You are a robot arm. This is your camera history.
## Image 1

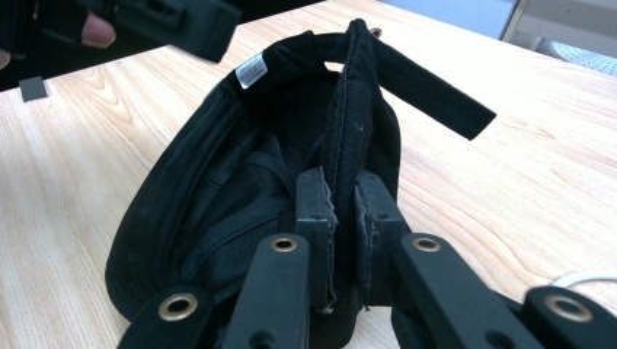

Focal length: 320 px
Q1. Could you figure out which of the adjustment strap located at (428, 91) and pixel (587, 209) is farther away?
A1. Pixel (587, 209).

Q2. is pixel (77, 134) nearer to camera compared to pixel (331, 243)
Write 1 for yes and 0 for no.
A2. 0

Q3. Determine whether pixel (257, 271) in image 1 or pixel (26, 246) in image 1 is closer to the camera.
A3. Pixel (257, 271) in image 1.

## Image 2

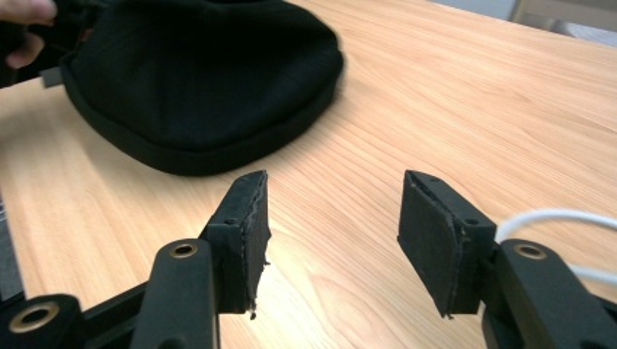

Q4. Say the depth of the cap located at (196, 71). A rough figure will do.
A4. 26 cm.

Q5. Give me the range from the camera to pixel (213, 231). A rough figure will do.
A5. 7 cm.

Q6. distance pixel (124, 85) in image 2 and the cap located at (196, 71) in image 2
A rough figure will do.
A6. 5 cm.

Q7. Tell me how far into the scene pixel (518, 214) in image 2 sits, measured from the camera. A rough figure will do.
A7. 21 cm.

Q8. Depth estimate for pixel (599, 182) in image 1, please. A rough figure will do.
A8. 25 cm.

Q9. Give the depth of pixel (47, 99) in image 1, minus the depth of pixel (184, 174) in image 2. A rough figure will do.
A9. 7 cm.

